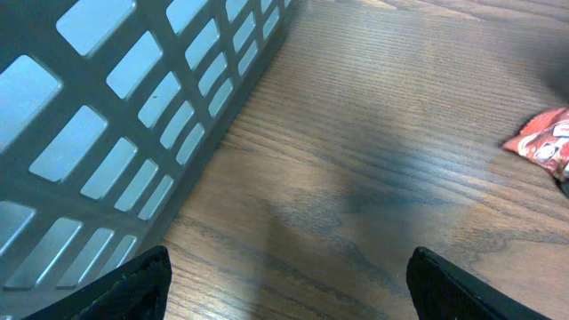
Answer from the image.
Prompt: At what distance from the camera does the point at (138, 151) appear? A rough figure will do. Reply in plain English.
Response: Relative to the camera, the point at (138, 151) sits at a depth of 14cm.

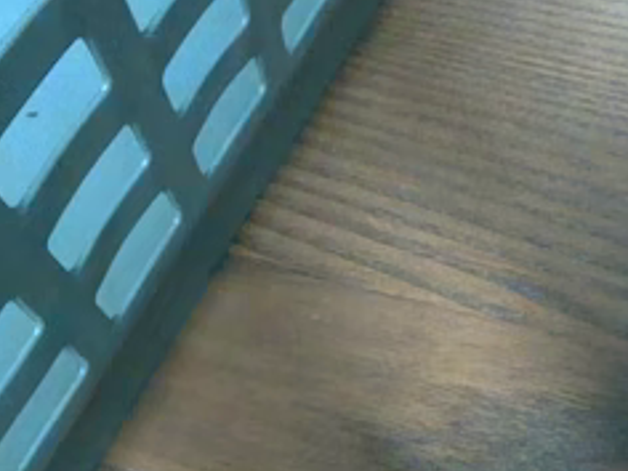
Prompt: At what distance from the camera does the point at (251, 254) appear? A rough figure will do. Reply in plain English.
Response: Relative to the camera, the point at (251, 254) sits at a depth of 23cm.

